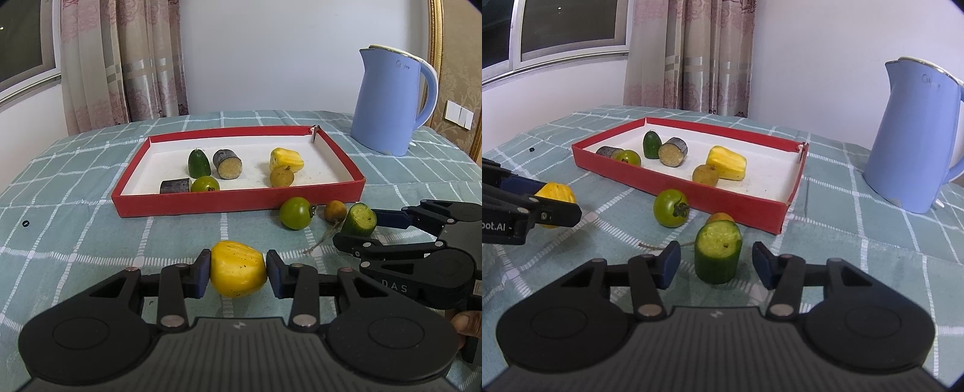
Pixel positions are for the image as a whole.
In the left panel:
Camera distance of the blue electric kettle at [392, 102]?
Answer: 34.6 cm
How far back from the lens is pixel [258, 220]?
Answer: 25.5 cm
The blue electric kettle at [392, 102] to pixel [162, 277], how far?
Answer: 48.6 cm
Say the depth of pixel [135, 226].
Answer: 24.7 cm
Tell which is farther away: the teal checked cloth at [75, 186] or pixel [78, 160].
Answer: pixel [78, 160]
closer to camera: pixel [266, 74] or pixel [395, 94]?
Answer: pixel [395, 94]
